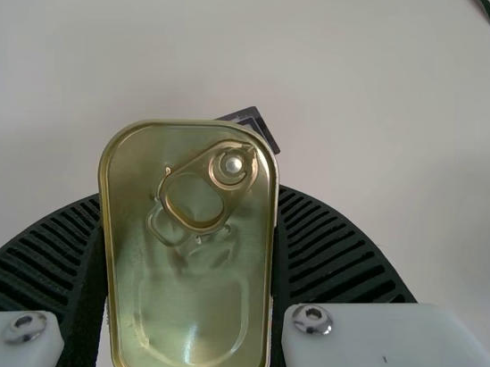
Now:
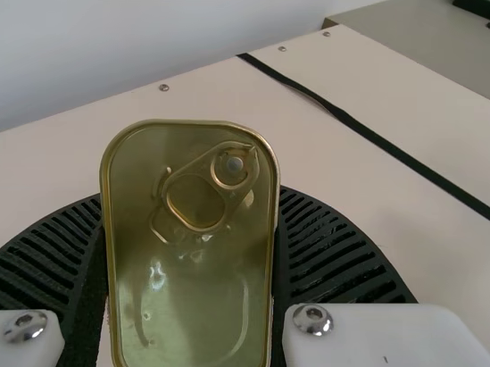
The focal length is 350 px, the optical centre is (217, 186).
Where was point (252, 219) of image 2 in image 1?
moved
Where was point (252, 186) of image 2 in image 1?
moved
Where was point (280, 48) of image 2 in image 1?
out of view
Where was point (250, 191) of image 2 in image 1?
moved
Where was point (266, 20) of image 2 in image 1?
out of view
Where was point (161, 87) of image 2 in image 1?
out of view
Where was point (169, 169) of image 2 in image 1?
moved
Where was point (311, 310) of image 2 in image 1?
on the gripper
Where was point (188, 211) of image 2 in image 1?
moved
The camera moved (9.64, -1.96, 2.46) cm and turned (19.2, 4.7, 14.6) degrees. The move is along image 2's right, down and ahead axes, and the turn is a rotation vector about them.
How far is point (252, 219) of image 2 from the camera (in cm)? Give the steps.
Same point in image 1: it moved, so can't triangulate
Depth by eye ≈ 10.7 cm
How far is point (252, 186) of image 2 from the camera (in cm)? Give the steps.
Same point in image 1: it moved, so can't triangulate
Depth by eye ≈ 10.5 cm
